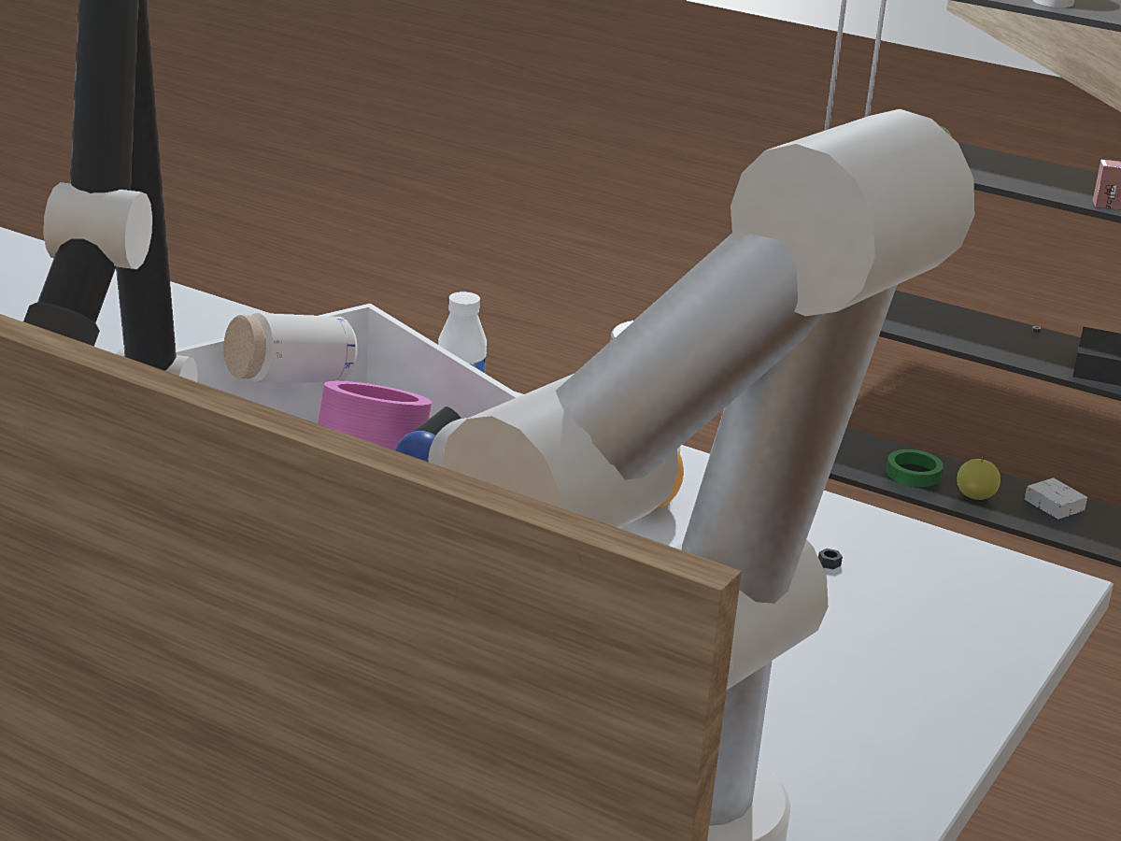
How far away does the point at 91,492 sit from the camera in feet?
3.211

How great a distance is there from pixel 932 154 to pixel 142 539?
504 mm

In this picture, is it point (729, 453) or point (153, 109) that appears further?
point (153, 109)

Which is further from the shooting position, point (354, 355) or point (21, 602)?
point (354, 355)

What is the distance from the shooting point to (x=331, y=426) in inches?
67.40

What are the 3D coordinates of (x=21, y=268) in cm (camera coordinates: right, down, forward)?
(-63.6, -17.9, 224.1)

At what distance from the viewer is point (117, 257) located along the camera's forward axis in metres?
1.350

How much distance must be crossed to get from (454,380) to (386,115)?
346.4 cm

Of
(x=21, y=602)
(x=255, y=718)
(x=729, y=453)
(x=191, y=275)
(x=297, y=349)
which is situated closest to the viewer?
(x=255, y=718)

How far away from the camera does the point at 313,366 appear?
1802 millimetres

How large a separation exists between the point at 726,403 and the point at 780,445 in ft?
0.177

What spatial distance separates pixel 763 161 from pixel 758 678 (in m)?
0.381

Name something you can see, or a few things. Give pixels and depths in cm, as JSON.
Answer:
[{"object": "nut", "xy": [830, 559], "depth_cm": 173.3}, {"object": "jar", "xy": [290, 348], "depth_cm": 178.0}]

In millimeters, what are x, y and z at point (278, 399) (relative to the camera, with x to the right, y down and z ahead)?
(-279, -21, 1878)

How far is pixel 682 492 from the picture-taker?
185.0cm

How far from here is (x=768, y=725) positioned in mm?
1509

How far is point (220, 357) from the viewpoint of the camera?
5.949 feet

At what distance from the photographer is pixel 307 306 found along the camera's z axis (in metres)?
3.960
